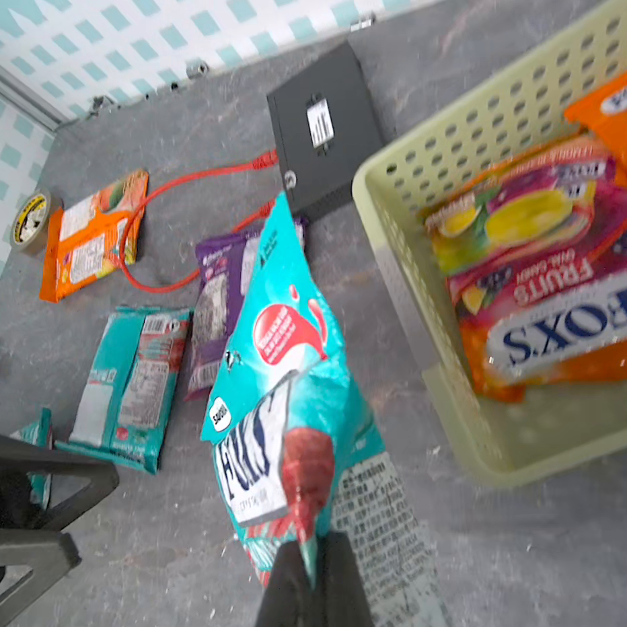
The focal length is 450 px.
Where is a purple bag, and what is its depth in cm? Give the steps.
Position in the image: (225, 253)
Edge pixels: (201, 396), (229, 234)
Size in the image = sqrt((229 - 201)**2 + (396 - 234)**2) = 164 px
Physical size ~ 15.4 cm
Distance = focal length * physical size / size in the image = 450 * 15.4 / 164 = 42.3 cm
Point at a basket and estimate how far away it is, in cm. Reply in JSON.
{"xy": [574, 422], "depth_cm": 27.5}
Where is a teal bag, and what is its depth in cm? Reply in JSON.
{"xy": [122, 416], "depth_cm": 44.9}
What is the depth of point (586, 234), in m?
0.278
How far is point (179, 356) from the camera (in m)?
0.453
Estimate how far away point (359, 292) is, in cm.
38.4
